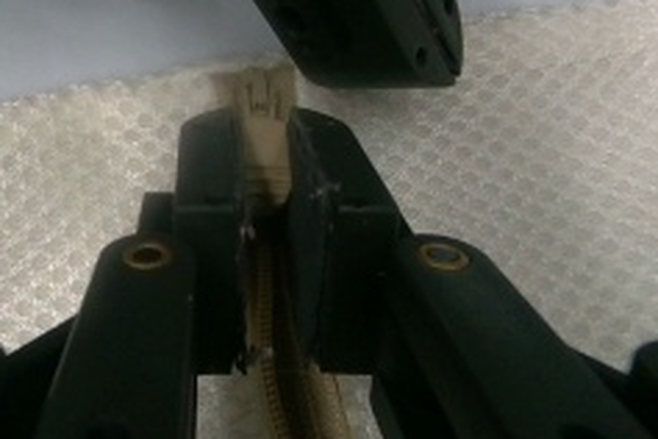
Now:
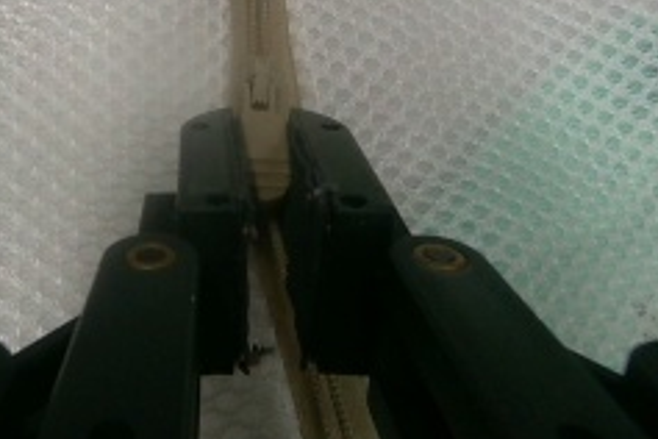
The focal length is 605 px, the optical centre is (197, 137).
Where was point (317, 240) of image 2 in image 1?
on the gripper
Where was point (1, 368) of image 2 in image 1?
on the gripper
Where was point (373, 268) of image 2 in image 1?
on the gripper
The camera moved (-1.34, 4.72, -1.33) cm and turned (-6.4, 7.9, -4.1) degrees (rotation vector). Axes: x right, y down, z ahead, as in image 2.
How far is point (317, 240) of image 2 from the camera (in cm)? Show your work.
Match in image 1: it moves with the camera, so can't triangulate
Estimated depth ≈ 7.1 cm
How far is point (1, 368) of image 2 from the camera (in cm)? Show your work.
Match in image 1: it moves with the camera, so can't triangulate
Estimated depth ≈ 5.5 cm
